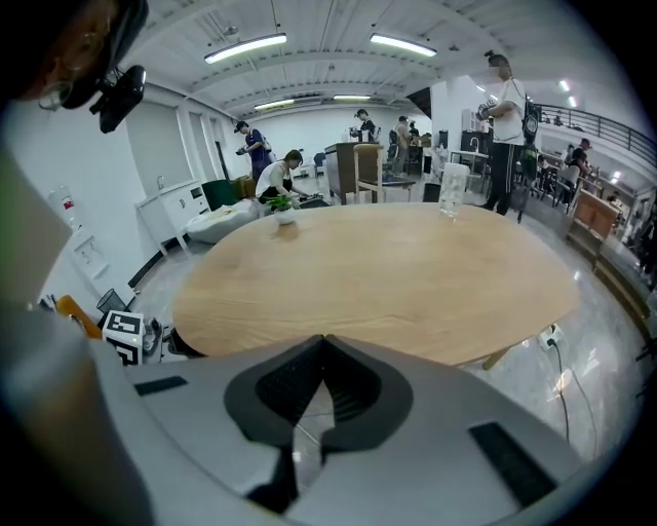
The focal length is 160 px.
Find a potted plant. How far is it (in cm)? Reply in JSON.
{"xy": [281, 203], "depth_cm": 39.8}
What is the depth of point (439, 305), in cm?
17.2
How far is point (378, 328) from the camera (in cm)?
16.3
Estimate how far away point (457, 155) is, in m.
2.513
